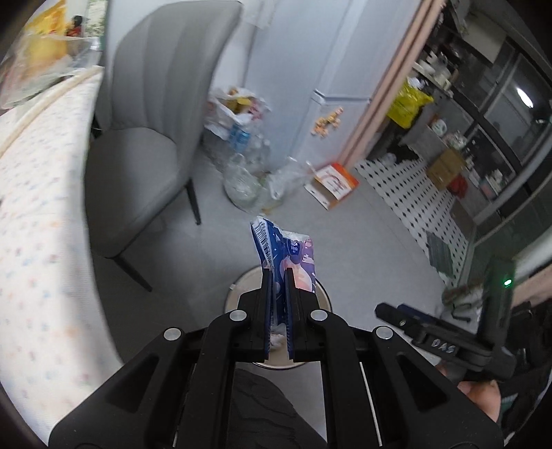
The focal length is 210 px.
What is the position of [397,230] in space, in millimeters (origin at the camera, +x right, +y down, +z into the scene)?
(815, 59, 1255)

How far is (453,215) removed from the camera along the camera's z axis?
1.65 meters

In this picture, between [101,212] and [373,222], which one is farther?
[373,222]

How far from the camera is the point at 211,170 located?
3.715 feet

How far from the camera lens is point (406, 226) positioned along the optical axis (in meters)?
1.31

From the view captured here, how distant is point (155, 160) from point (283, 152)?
65.3 centimetres

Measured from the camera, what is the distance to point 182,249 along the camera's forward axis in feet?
2.81

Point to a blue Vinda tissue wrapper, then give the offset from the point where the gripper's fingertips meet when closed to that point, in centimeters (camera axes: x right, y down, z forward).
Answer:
(286,252), offset (0.7, -1.5, 0.1)

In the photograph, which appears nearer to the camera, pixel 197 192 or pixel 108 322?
pixel 108 322

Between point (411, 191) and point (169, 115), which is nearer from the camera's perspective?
point (169, 115)

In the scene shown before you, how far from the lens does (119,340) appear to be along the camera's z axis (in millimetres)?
568

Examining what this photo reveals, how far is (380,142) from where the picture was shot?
1.45m

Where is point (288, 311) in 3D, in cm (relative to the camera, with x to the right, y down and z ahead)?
(0.6, 3.9, 8.6)

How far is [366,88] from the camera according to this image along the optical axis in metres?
0.81

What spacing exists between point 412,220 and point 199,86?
62.08 inches

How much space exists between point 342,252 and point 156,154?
3.076 feet

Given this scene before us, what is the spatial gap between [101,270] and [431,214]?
2.30m

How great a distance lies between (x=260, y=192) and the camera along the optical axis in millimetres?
936
